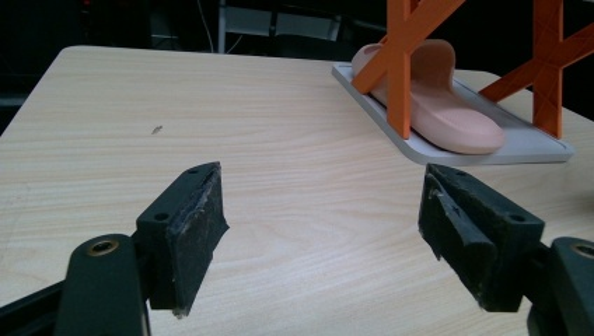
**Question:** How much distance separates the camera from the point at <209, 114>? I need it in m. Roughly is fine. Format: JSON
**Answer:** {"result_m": 0.32}

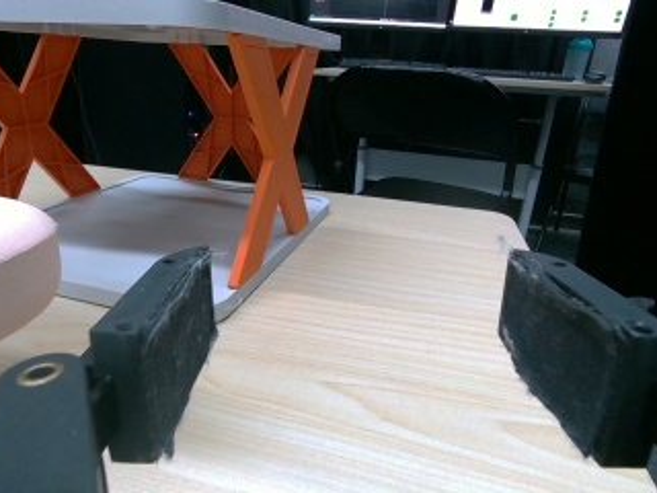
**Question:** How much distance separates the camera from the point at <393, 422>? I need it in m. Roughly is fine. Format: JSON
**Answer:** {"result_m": 0.20}

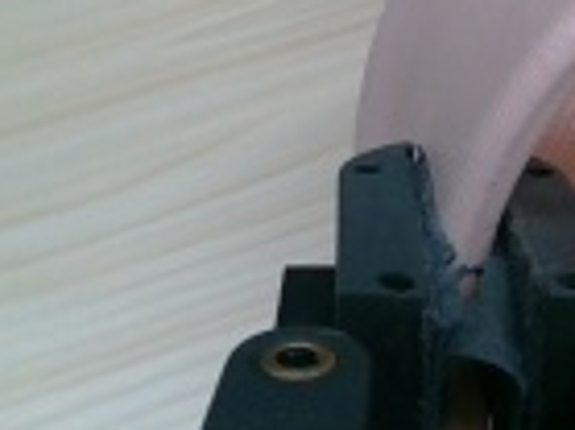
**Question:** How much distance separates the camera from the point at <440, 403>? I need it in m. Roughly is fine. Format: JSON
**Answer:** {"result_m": 0.08}

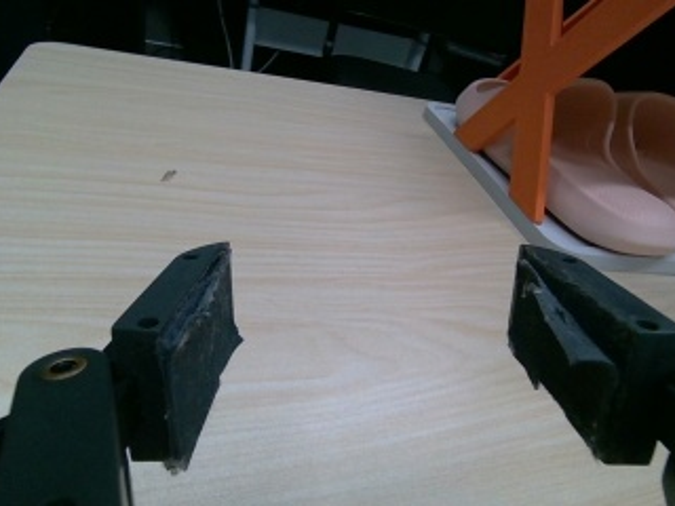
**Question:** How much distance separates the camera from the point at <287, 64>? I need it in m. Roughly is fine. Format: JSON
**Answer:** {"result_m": 2.01}

